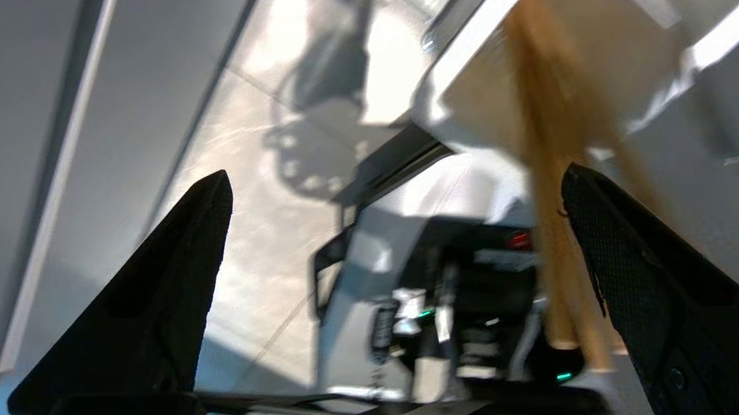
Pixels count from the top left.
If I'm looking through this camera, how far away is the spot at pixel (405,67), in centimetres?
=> 76.2 centimetres
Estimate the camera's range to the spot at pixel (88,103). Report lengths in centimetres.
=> 36.9 centimetres
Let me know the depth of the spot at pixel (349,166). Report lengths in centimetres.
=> 84.3 centimetres
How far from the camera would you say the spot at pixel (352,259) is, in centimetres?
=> 64.6 centimetres
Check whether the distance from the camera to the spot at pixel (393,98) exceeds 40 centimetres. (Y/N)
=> Y
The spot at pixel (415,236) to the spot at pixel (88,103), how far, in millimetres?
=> 427 millimetres
